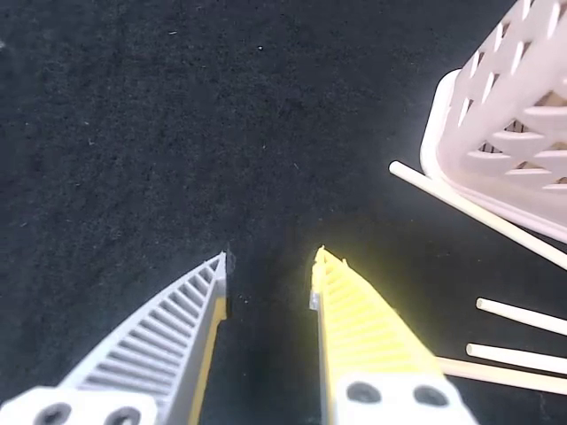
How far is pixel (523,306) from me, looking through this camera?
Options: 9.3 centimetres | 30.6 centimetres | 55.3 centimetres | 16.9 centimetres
16.9 centimetres
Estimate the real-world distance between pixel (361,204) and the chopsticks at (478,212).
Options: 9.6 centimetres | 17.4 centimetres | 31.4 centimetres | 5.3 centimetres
5.3 centimetres
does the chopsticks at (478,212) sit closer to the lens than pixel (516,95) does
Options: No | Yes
No
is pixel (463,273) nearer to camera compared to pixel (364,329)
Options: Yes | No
No
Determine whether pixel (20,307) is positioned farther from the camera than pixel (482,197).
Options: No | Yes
No
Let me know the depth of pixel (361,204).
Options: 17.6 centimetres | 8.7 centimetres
17.6 centimetres
